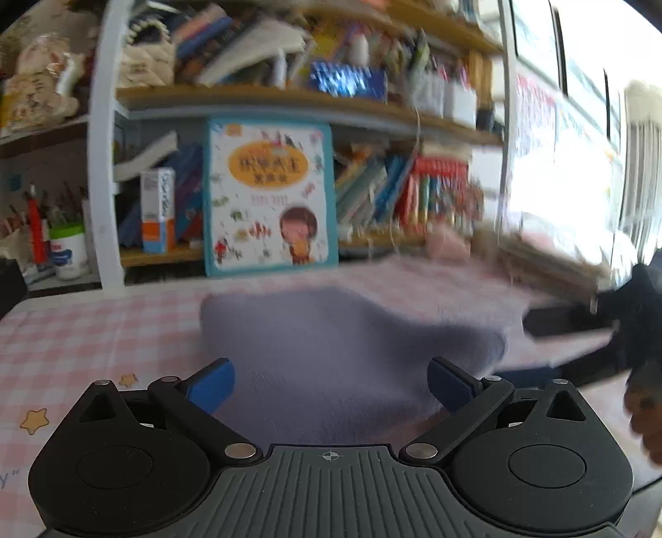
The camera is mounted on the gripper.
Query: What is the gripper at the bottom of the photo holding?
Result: It doesn't appear to be holding anything, as its jaws are open in front of the cloth.
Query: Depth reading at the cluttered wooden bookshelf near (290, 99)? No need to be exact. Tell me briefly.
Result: The range from the camera to the cluttered wooden bookshelf near (290, 99) is 486 mm.
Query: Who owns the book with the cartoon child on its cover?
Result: The photo can't tell me who owns it.
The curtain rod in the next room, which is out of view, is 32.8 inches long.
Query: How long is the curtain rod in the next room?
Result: The curtain rod is 32.8 inches long.
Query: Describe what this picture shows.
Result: A black and gray gripper faces a crumpled purple-gray cloth on a pink checkered table, with crowded shelves of books and small items behind it and another dark gripper near a person's hand at the right.
